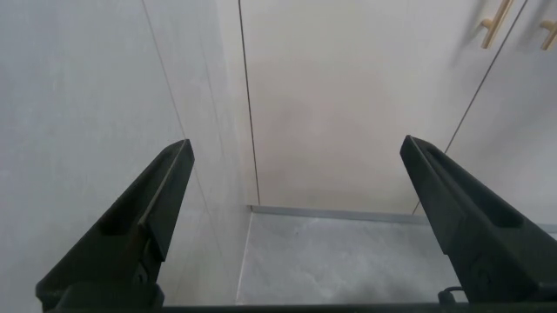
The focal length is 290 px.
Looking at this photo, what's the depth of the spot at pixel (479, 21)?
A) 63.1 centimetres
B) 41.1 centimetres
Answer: B
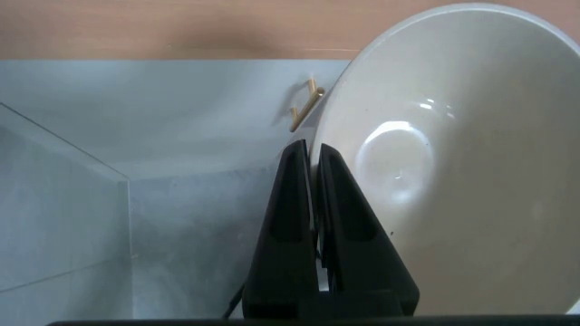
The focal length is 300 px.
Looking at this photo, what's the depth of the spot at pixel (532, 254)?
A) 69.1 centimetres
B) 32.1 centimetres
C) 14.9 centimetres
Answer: C
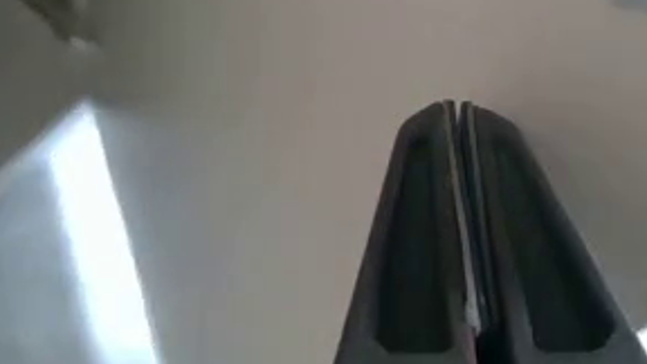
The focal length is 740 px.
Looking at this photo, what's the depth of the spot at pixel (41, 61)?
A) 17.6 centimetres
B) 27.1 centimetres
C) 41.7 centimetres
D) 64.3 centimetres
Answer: D
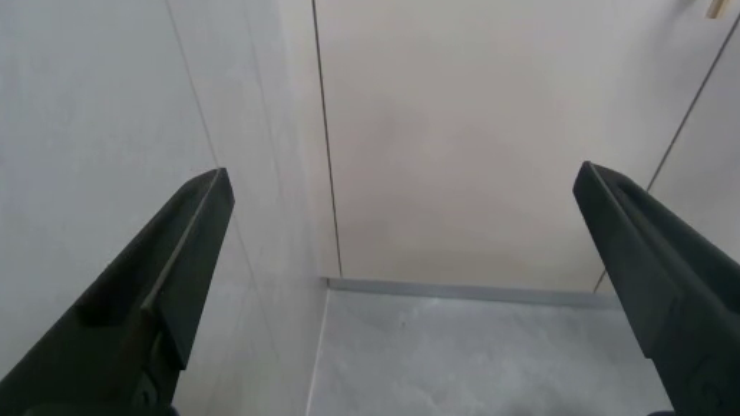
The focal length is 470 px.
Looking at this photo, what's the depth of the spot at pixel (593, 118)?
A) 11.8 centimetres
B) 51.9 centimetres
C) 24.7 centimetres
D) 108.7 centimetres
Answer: B
